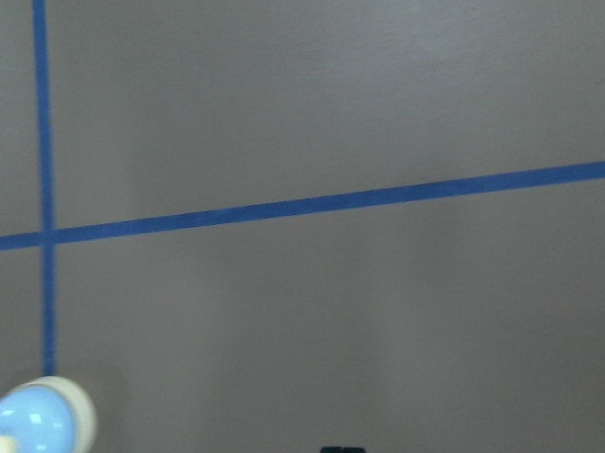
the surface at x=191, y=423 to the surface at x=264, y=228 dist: 0.138 m
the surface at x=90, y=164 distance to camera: 0.320 m
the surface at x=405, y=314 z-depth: 0.293 m
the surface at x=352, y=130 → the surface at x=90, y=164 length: 0.185 m
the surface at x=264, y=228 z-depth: 0.303 m
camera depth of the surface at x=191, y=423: 0.302 m
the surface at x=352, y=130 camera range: 0.305 m
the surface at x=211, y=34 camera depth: 0.319 m
